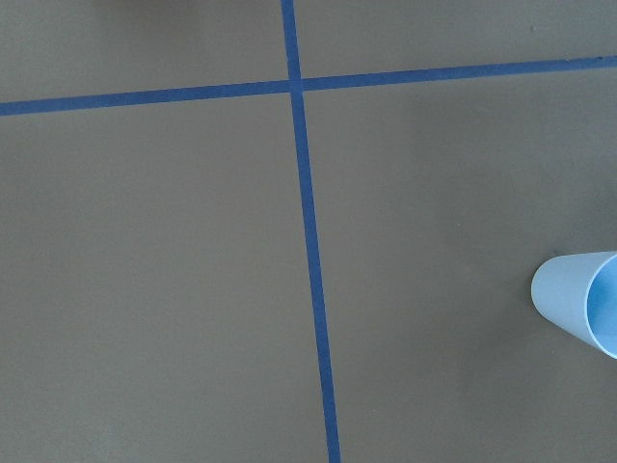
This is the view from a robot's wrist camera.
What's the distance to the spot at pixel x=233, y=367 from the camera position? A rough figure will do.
37 centimeters
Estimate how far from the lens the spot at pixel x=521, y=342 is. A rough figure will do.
39 centimeters
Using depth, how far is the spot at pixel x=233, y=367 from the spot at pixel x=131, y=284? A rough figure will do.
11 centimeters
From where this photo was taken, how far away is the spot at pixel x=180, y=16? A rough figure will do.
36 centimeters
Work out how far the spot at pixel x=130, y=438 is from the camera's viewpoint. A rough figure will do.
36 centimeters
